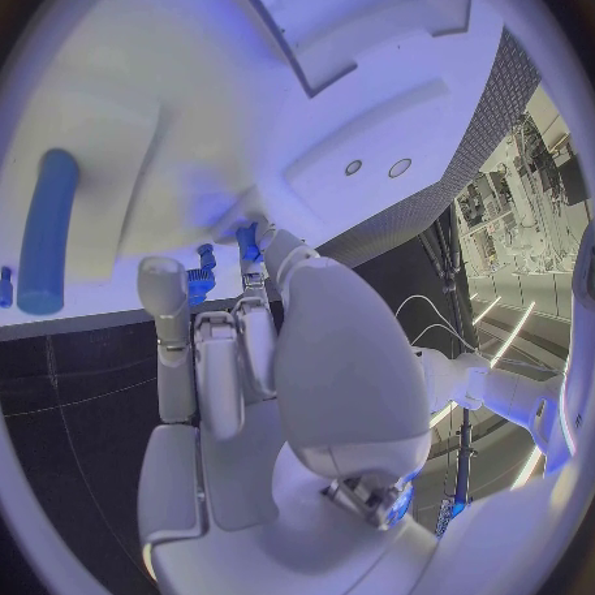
**So how far away from us is the spot at 284,138 in this picture? Give it in metres. Round it. Leave out the unit.**
0.08

**Which is the more distant of the spot at 367,244 and the spot at 371,133?**
spot at 367,244

**whats closer to the camera the spot at 448,261 or the spot at 215,205**
spot at 215,205

**How much distance separates the camera from the spot at 272,215? Give it in metres. Round it. Leave out the unit.**
0.13

**In this picture, how far from the camera is the spot at 149,392? Give it in metres. Round it. Leave out the unit.**
0.53

